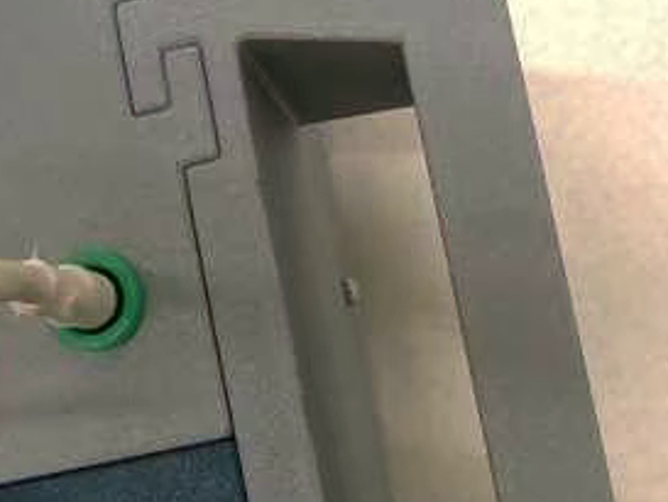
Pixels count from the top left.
1. So how far is the spot at 400,64 from the grey handle at pixel 468,251? Round it.
Roughly 3 cm.
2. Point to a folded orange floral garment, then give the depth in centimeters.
I can't tell, because I don't see any folded orange floral garment.
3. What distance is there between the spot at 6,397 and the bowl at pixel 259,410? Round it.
No bowl in view, so I can't say.
